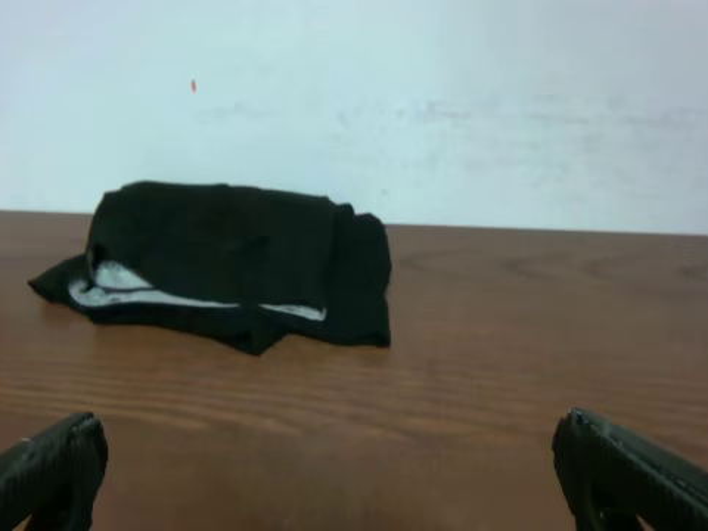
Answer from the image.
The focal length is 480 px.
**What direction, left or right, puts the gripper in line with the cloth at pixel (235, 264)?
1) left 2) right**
1

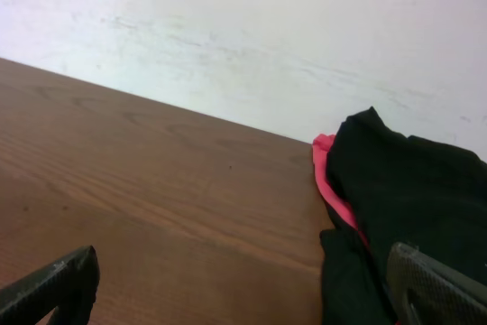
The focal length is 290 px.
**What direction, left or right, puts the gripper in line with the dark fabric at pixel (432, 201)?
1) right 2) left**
1

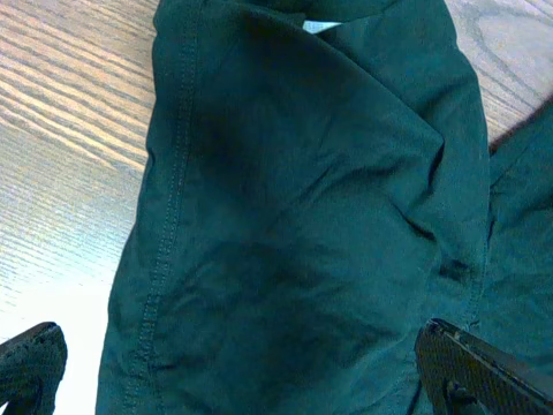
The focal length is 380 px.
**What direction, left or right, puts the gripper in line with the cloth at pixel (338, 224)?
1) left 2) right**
2

